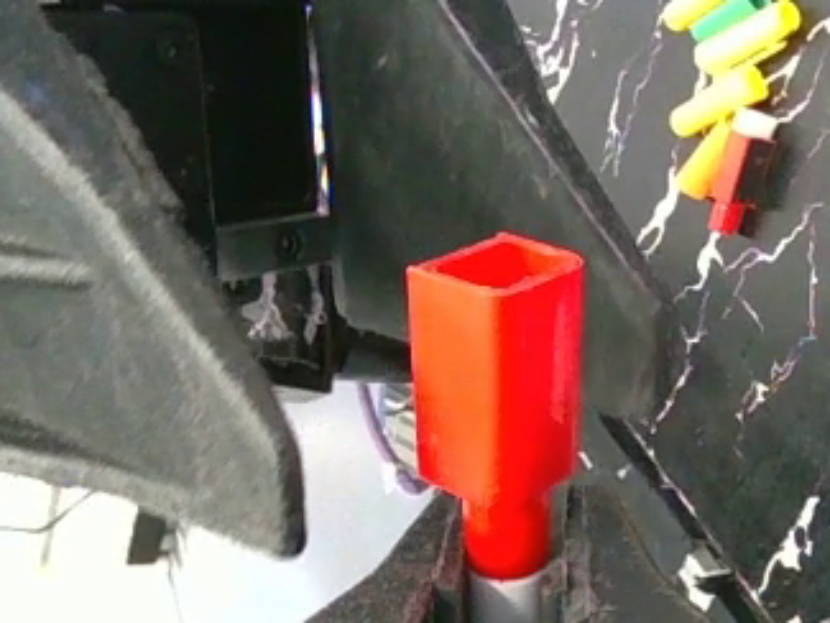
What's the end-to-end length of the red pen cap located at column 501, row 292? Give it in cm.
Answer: 3.4 centimeters.
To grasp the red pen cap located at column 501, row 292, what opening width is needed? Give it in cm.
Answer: 1.6 centimeters.
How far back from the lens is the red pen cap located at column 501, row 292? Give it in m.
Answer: 0.099 meters.
